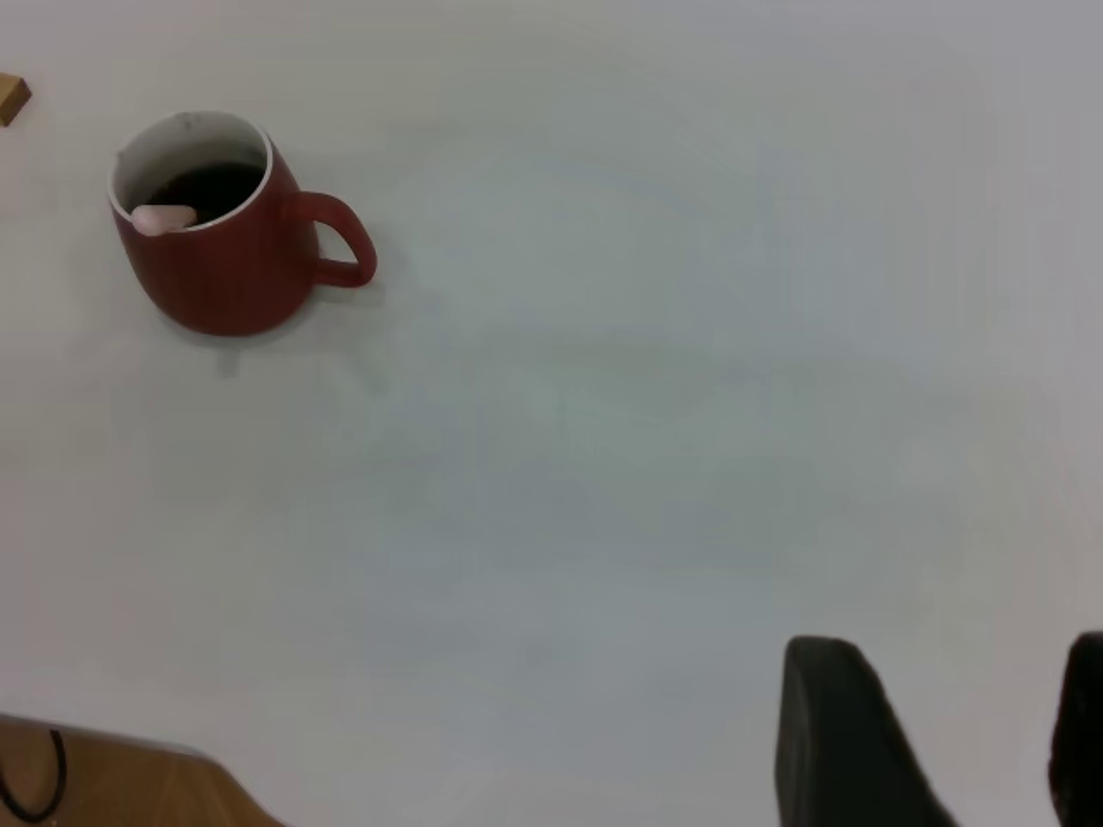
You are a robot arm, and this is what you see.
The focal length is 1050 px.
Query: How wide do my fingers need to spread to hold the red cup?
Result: roughly 9.4 centimetres
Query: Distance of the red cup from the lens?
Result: roughly 51.4 centimetres
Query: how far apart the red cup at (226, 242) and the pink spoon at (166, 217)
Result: roughly 3.3 centimetres
